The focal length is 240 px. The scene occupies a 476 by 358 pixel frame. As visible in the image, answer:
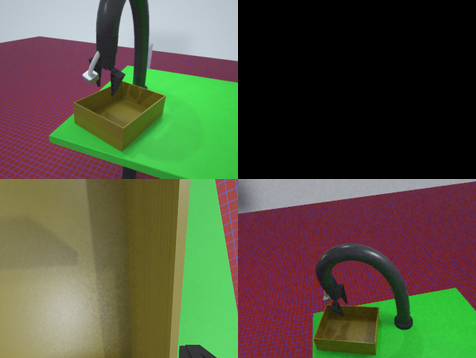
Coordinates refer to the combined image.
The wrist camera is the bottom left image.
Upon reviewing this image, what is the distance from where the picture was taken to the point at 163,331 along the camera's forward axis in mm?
124

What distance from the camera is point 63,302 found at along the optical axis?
186 millimetres

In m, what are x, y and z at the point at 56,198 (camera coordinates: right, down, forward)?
(-0.039, -0.043, 0.151)

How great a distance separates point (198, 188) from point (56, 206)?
9.9 centimetres

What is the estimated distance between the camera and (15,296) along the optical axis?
175 millimetres

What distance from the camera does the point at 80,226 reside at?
0.162 meters

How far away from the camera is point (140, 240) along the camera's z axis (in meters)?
0.141

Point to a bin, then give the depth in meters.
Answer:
(74, 256), 0.171 meters

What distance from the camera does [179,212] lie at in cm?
8.7

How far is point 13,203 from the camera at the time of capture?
0.146 meters

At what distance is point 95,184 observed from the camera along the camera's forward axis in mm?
152

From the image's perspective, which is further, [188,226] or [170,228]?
[188,226]

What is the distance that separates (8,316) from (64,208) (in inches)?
3.59

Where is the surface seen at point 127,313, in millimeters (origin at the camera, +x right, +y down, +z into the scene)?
(7, 37, 204)

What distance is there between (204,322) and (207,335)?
0.058ft

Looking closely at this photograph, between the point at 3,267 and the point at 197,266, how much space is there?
0.147 meters
